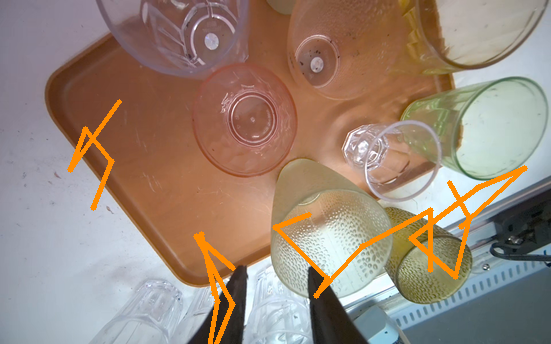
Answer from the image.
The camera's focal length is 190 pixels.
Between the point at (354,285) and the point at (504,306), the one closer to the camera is the point at (354,285).
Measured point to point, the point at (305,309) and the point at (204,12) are 30.1 cm apart.
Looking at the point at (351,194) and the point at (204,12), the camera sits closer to the point at (351,194).
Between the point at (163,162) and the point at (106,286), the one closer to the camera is the point at (163,162).
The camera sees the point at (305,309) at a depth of 21.0 cm.
